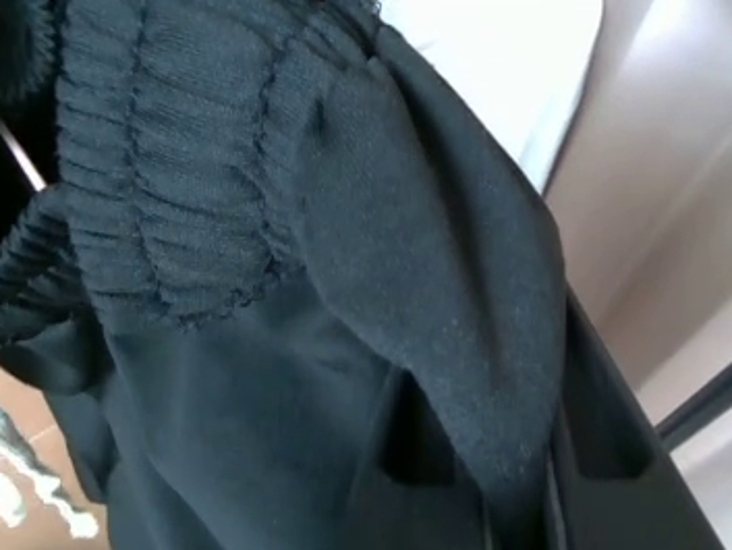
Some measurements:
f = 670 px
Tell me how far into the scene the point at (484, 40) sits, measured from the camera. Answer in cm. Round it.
~52 cm
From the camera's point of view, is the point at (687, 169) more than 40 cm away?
Yep
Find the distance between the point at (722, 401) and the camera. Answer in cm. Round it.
~36 cm
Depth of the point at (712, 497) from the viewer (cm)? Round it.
~74 cm
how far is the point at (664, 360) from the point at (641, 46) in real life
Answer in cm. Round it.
~31 cm
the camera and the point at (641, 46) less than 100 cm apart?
Yep
